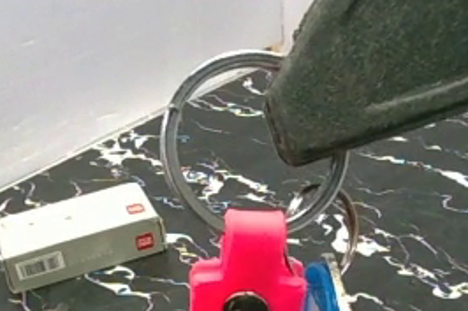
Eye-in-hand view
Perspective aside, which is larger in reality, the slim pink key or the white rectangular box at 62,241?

white rectangular box

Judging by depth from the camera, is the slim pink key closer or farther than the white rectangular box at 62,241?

closer

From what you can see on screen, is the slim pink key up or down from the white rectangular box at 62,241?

down

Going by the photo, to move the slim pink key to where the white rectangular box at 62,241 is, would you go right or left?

left

